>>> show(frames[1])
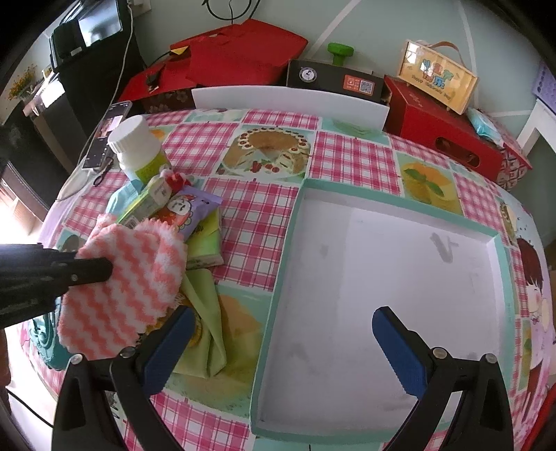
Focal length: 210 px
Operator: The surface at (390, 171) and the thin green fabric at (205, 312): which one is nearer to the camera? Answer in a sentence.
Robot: Measured from the camera, the closer of the surface at (390, 171) and the thin green fabric at (205, 312) is the thin green fabric at (205, 312).
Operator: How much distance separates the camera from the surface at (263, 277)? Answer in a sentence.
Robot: From the viewpoint of this photo, the surface at (263, 277) is 19.4cm away.
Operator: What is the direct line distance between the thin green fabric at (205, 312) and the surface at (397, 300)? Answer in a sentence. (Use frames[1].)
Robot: A straight line from the thin green fabric at (205, 312) to the surface at (397, 300) would be 17.1cm long.
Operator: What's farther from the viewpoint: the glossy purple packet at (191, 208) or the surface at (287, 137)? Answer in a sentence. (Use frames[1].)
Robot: Comparing the glossy purple packet at (191, 208) with the surface at (287, 137), the object at greater depth is the surface at (287, 137).
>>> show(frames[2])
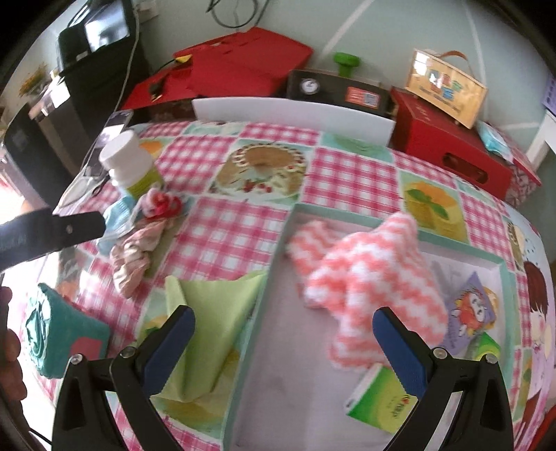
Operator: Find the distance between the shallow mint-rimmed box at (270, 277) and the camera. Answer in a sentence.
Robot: From where the picture was taken, the shallow mint-rimmed box at (270, 277) is about 17.1cm away.
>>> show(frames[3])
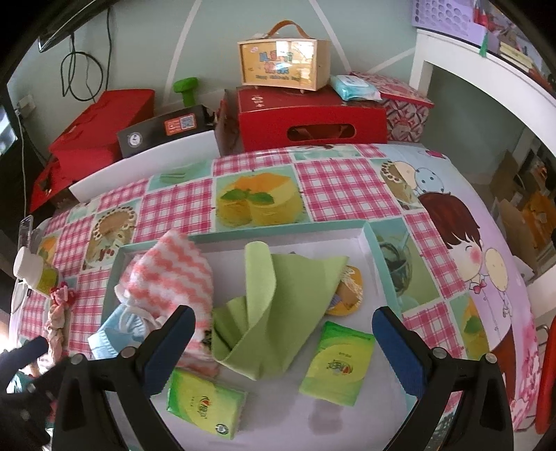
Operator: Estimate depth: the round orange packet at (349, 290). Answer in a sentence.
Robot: The round orange packet at (349, 290) has a depth from the camera of 18.3cm.
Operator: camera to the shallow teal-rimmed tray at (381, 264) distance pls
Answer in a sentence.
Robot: The estimated depth of the shallow teal-rimmed tray at (381, 264) from the camera is 18.8cm.
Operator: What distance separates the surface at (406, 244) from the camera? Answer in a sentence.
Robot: In camera coordinates, the surface at (406, 244) has a depth of 22.9cm.
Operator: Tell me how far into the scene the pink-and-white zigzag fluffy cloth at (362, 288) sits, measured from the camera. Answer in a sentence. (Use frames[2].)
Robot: The pink-and-white zigzag fluffy cloth at (362, 288) appears at a camera distance of 12.8cm.
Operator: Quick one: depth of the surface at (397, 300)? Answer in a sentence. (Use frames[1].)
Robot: The surface at (397, 300) sits 17.8cm from the camera.
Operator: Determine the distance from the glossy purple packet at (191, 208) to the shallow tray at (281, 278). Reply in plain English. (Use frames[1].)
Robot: Straight-line distance, the glossy purple packet at (191, 208) to the shallow tray at (281, 278): 9.8cm.
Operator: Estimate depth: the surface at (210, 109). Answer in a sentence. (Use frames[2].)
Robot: Looking through the camera, the surface at (210, 109) is about 36.7cm away.
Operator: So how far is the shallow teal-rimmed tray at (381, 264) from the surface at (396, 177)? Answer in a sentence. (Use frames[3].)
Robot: Going straight from the shallow teal-rimmed tray at (381, 264) to the surface at (396, 177) covers 18.4cm.
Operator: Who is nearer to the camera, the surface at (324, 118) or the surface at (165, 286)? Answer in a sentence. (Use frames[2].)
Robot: Of the surface at (165, 286) and the surface at (324, 118), the one nearer the lens is the surface at (165, 286).
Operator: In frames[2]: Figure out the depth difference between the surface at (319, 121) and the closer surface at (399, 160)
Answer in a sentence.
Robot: From the camera, the surface at (319, 121) is more distant than the surface at (399, 160) by 5.6cm.
